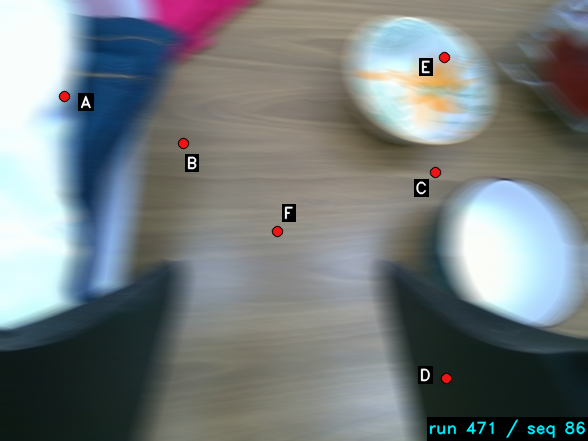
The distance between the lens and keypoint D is 9 cm.
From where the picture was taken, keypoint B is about 30 cm away.
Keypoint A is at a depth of 18 cm.
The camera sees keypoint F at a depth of 30 cm.
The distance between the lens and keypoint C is 34 cm.
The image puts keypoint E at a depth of 33 cm.
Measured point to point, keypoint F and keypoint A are 17 cm apart.
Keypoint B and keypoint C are 23 cm apart.
